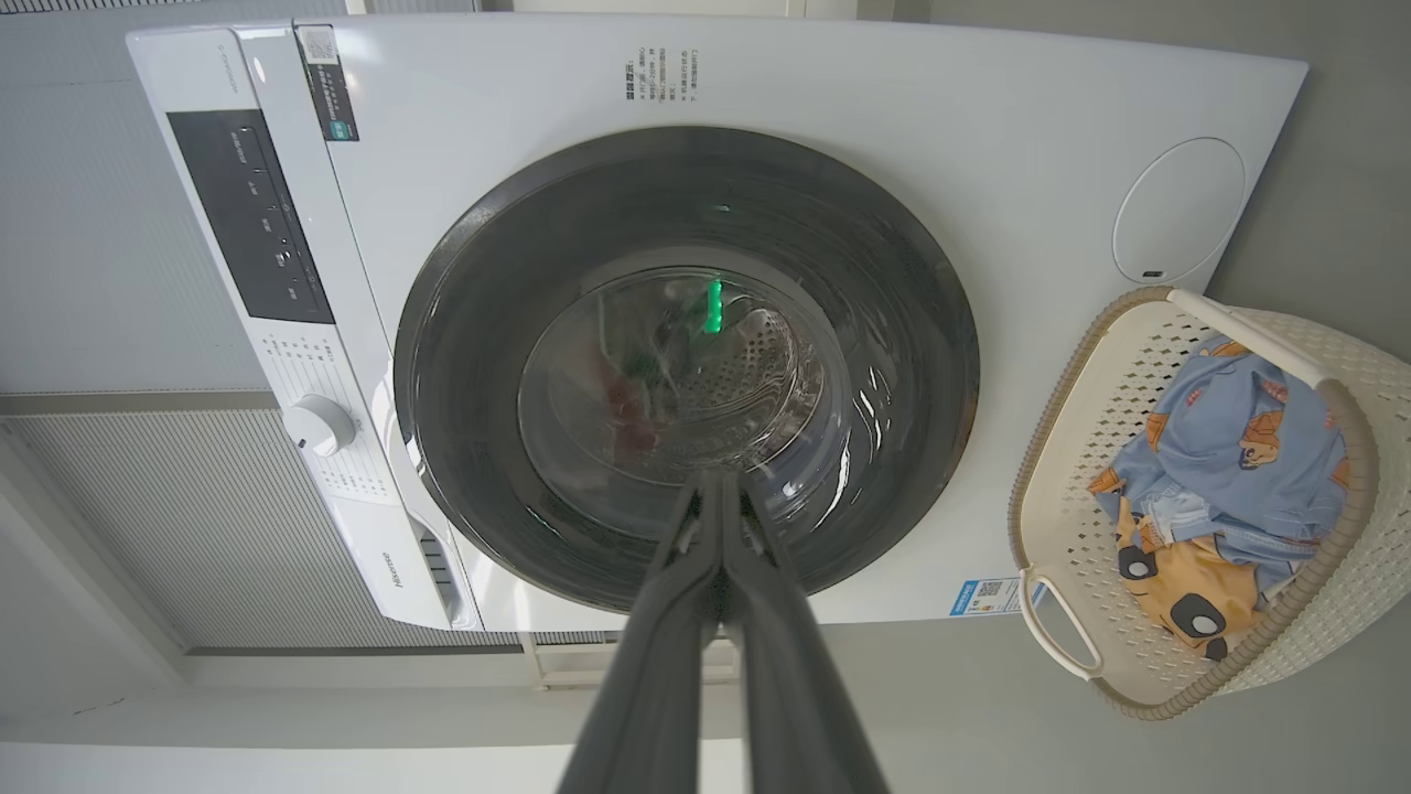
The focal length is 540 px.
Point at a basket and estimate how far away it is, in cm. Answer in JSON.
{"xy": [1153, 676], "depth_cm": 39.5}
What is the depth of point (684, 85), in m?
0.331
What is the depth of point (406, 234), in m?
0.373
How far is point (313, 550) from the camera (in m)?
1.044
